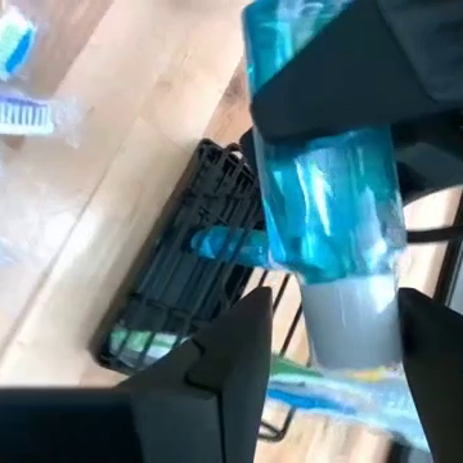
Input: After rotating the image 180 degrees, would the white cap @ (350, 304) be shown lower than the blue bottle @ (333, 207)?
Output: No
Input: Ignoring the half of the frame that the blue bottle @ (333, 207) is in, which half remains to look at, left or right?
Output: Left
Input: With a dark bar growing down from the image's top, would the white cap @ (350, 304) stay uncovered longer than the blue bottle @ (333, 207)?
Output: Yes
